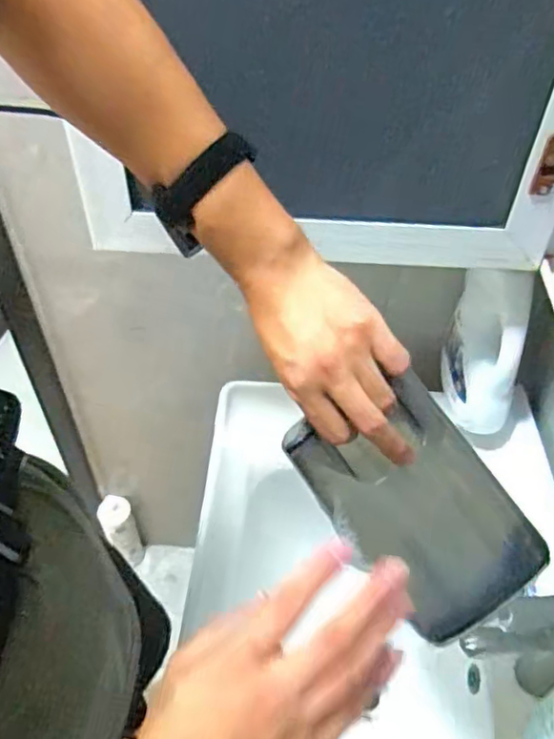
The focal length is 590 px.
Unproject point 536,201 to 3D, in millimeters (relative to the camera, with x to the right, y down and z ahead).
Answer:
(258, -167, 591)

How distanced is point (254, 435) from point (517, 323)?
15.67 inches

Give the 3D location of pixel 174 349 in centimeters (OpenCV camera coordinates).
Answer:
(-17.5, -3.5, 101.5)

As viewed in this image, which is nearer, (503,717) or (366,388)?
(366,388)

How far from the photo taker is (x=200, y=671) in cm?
32.8

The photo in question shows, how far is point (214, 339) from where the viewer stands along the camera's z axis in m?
0.98

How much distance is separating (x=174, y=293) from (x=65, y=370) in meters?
0.29

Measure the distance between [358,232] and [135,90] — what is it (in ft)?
1.01

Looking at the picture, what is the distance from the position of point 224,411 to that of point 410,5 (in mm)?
590

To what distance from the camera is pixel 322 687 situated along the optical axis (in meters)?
0.32

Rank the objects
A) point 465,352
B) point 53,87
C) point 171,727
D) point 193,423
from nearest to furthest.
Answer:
point 171,727, point 53,87, point 465,352, point 193,423

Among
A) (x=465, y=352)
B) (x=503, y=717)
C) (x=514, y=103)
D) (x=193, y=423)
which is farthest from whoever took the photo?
(x=193, y=423)

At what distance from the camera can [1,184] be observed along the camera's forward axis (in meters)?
0.84

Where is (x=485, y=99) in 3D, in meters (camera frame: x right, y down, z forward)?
(0.202, -0.261, 0.573)

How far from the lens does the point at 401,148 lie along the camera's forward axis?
624 mm

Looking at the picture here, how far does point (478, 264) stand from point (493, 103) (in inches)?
6.29

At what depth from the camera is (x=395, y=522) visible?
0.50m

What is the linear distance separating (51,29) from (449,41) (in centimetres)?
35.7

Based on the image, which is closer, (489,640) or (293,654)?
(293,654)

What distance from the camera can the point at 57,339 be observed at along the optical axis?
103.9 centimetres

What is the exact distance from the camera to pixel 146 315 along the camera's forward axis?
975 millimetres

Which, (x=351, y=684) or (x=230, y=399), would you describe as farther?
(x=230, y=399)

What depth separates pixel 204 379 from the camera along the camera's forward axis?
40.96 inches
